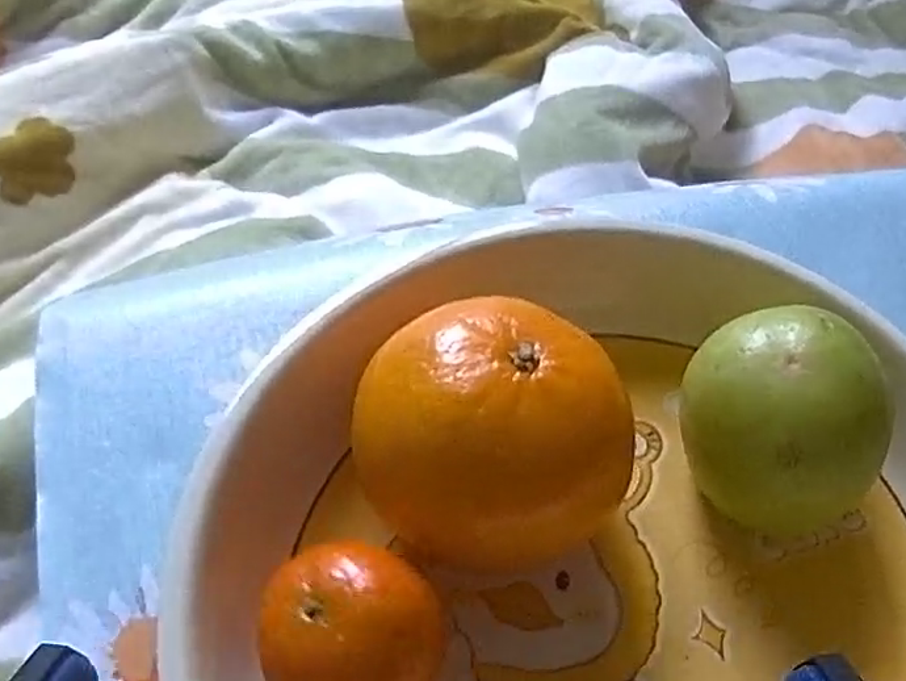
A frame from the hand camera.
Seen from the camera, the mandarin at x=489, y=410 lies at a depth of 5.7 in.
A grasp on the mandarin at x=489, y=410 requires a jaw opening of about 2.2 in.
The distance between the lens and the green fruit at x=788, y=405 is 6.1 in.
